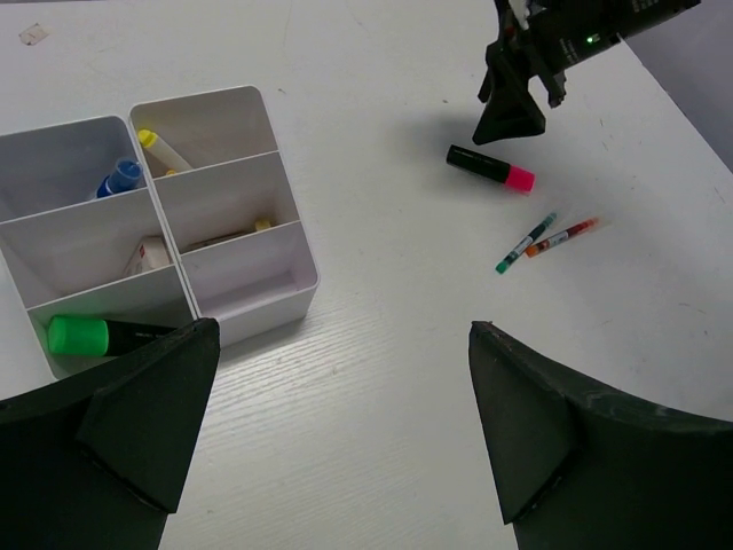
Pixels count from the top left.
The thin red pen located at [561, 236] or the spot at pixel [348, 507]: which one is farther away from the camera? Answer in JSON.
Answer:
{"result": "thin red pen located at [561, 236]"}
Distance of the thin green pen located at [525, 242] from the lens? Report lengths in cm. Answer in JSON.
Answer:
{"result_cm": 49.4}
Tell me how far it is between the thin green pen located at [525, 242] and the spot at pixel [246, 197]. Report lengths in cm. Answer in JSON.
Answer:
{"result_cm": 30.3}
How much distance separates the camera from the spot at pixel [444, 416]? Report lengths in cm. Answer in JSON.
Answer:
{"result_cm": 39.9}
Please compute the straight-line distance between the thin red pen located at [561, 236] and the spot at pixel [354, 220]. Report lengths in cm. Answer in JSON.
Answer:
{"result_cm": 24.1}
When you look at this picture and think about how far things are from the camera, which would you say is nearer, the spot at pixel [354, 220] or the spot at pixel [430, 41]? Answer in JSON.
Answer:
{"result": "spot at pixel [354, 220]"}
